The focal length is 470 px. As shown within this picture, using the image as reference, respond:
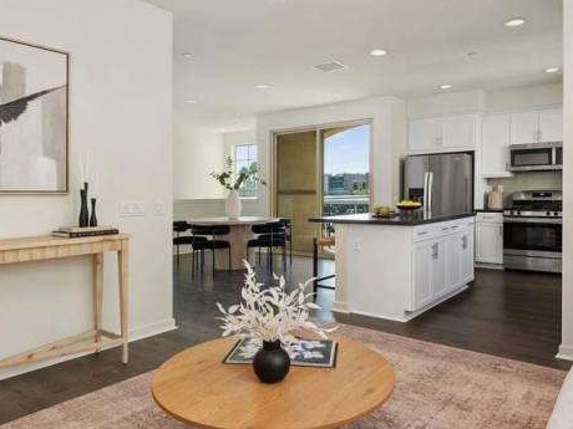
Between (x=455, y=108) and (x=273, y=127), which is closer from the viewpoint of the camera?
(x=455, y=108)

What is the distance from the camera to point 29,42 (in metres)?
3.08

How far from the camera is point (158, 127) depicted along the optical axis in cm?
393

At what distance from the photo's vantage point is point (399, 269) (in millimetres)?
4257

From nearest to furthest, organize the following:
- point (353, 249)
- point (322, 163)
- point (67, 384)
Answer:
point (67, 384), point (353, 249), point (322, 163)

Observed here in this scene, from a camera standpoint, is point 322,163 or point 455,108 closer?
point 455,108

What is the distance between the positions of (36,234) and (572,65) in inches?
150

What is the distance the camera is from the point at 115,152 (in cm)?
363

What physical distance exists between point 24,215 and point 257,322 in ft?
6.55

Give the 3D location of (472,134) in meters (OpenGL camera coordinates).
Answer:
(2.85, 1.22, -7.00)

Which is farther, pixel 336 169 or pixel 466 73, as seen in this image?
pixel 336 169

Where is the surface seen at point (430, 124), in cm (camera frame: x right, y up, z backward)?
(235, 147, -747)

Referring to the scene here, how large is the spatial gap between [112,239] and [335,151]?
5.70 metres

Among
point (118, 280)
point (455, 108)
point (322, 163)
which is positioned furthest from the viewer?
point (322, 163)

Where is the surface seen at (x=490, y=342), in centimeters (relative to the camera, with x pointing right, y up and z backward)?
(156, -97, -360)

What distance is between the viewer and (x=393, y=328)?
400cm

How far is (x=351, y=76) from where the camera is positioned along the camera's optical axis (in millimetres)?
6191

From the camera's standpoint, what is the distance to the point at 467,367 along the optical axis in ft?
10.1

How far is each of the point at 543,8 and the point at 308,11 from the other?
78.5 inches

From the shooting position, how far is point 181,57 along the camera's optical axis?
5.37m

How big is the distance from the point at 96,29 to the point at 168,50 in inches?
25.9

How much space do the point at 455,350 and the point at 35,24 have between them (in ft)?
12.1

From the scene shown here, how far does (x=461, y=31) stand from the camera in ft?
14.5
